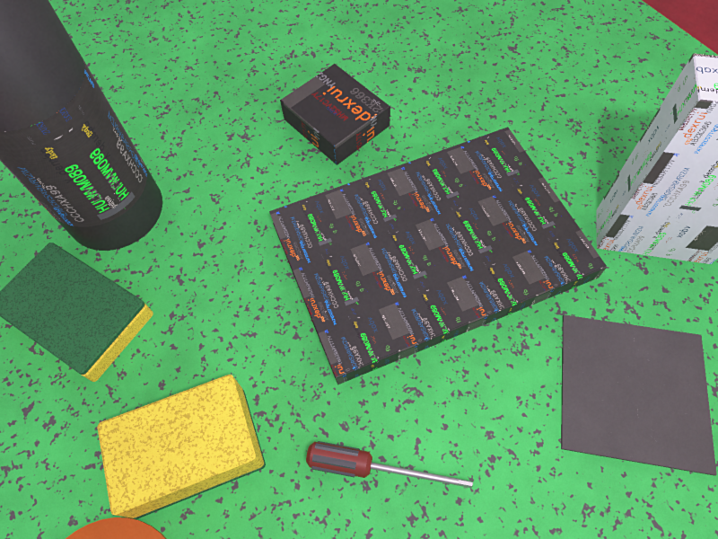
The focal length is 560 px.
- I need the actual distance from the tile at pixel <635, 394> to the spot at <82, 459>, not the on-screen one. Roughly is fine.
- Just about 16 inches.
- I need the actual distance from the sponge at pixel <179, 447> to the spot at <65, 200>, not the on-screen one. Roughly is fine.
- Just about 8 inches.
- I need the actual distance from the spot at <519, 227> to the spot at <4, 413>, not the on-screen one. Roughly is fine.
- Just about 17 inches.
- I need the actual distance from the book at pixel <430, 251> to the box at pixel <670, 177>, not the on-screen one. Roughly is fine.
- Just about 7 inches.
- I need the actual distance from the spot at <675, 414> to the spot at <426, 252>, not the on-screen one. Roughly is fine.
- Just about 9 inches.
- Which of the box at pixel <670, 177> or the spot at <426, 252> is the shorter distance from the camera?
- Looks like the box at pixel <670, 177>.
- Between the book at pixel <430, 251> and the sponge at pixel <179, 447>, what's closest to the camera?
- Going with the sponge.
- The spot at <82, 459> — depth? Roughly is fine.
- Around 16 inches.
